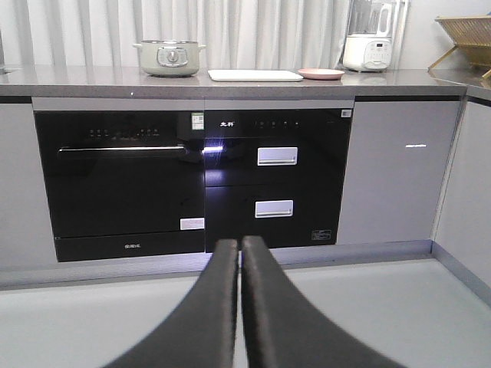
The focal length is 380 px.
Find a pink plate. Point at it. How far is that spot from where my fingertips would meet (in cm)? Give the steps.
Where the fingertips would meet: pixel (237, 262), depth ~ 12.0 cm
Pink plate: pixel (312, 73), depth ~ 163.9 cm
Ahead = object depth - fingertip depth = 163.9 - 12.0 = 151.9 cm
Right of the fingertips ~ 32.9 cm
Down from the fingertips ~ -44.2 cm
Total distance = sqrt(ahead**2 + right**2 + down**2) = sqrt(151.9**2 + 32.9**2 + (-44.2)**2) = 161.6 cm
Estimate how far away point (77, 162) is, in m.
1.395
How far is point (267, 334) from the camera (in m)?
0.068
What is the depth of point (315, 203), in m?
1.640
